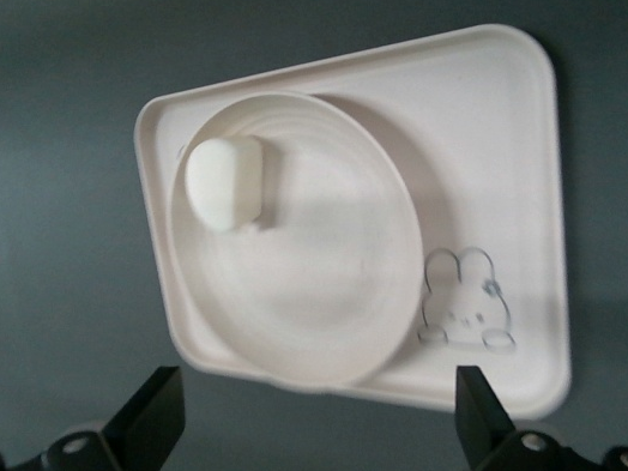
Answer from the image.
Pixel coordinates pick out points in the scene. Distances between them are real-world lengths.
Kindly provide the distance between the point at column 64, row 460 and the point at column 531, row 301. About 23.0 cm.
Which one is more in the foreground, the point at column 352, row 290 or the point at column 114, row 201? The point at column 352, row 290.
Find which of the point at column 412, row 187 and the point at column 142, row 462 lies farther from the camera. The point at column 412, row 187.
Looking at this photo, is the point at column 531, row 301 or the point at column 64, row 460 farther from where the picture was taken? The point at column 531, row 301.
